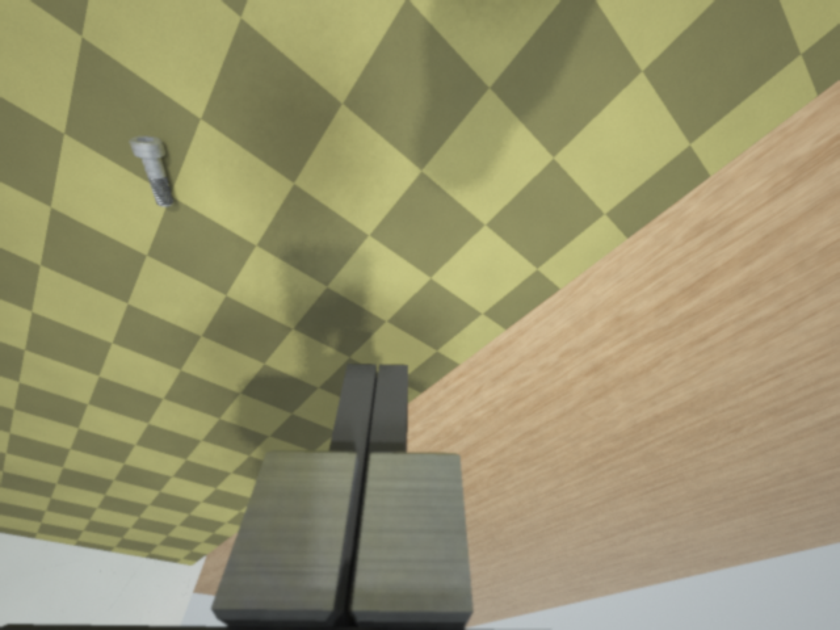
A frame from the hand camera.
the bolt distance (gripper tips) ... 4 inches.
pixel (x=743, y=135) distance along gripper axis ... 3 inches.
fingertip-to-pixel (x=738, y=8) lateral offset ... 4 inches right.
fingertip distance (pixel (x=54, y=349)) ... 8 inches.
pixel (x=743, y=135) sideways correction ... 5 inches right.
